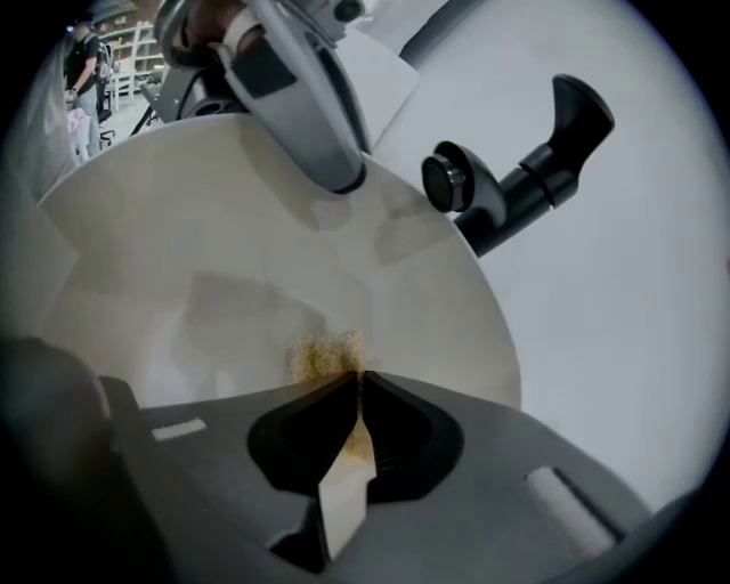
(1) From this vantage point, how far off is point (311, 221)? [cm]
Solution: I'd estimate 10.5 centimeters.
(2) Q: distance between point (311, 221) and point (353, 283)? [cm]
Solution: Around 5.0 centimeters, point to point.
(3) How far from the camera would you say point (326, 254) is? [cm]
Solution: Maybe 11.5 centimeters.
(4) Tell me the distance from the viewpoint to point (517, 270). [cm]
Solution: 16.2 centimeters from the camera.
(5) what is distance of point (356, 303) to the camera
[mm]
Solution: Approximately 124 millimeters.
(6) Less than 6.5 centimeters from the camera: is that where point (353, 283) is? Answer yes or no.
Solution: No
